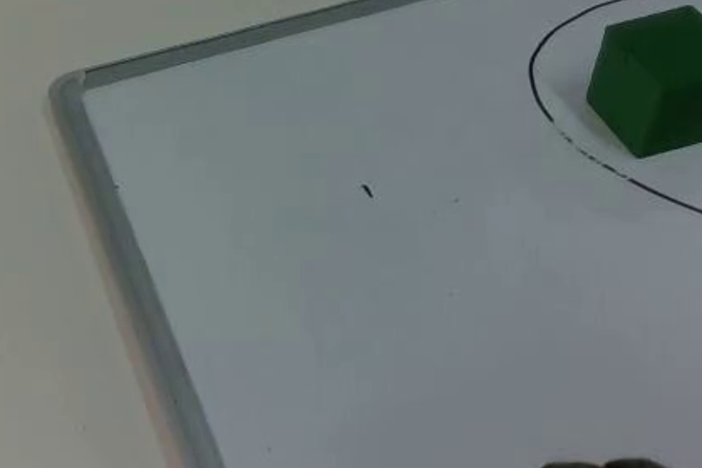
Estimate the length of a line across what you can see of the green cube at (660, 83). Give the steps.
Real size ≈ 6.8 cm
Edge pixels: (643, 17), (677, 147)
Size in pixels = √((677 - 643)² + (147 - 17)²) = 134 px
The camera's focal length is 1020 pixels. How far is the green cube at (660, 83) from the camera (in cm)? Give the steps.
Distance = focal length · real size / size in pixels = 1020 · 6.8 / 134 = 51.8 cm
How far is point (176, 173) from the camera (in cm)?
54.0
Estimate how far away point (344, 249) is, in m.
0.499
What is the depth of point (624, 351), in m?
0.452
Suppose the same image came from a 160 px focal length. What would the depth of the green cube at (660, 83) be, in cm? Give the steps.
Distance = focal length · real size / size in pixels = 160 · 6.8 / 134 = 8.1 cm
